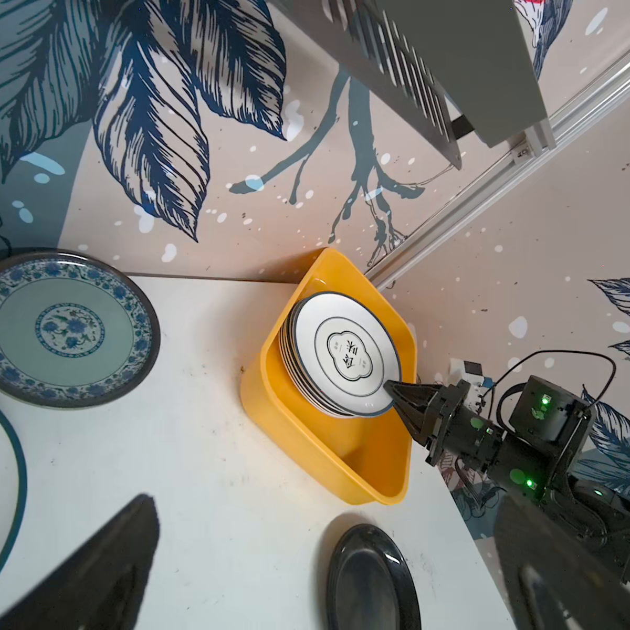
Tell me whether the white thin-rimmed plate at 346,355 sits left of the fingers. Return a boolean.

false

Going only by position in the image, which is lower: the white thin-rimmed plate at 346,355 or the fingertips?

the fingertips

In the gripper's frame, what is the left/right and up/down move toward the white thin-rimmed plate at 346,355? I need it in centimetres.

3.7 centimeters right and 21.1 centimeters down

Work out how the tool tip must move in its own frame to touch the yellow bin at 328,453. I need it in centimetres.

0.8 centimeters right, 21.5 centimeters down and 21.3 centimeters forward

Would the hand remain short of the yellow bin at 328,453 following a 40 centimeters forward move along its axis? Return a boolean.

false

